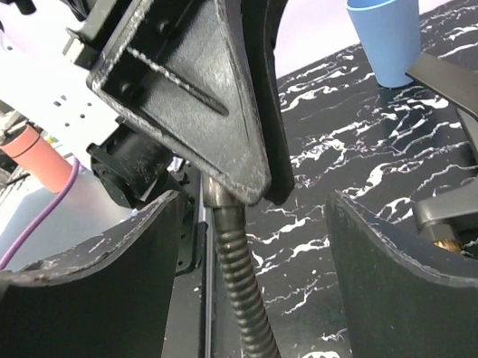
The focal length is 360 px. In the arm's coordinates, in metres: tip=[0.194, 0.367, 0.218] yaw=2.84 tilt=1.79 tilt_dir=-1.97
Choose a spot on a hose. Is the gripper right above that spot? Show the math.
Hose: at (236, 272)
Spot straight below the gripper: (251, 195)
Gap right in the picture ≈ -0.014 m
Gap up in the picture ≈ -0.022 m
Picture right, in the arm's axes = (cos(yaw), sin(yaw)) = (cos(2.84), sin(2.84)) = (-0.955, 0.297)
Picture up, in the arm's axes = (-sin(yaw), cos(yaw)) = (-0.297, -0.955)
Move = gap right × picture right + gap up × picture up = -0.014 × (-0.955, 0.297) + (-0.022) × (-0.297, -0.955) = (0.020, 0.017) m
Target = tip + move = (0.194, 0.367) + (0.020, 0.017) = (0.214, 0.384) m
Length of the move = √(0.020² + 0.017²) = 0.026 m
Lined up (within 0.02 m)? 0.026 ≥ 0.02, so no
